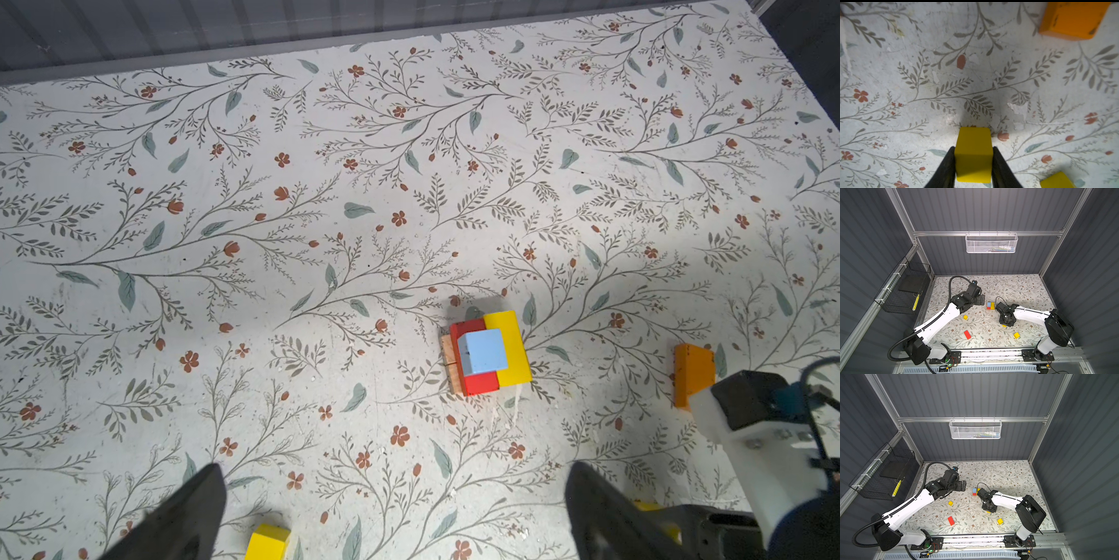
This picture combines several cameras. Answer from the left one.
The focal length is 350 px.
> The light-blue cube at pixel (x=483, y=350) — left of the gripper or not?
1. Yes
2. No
2
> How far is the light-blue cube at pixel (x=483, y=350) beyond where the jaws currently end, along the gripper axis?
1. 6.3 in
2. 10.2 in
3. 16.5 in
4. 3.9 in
1
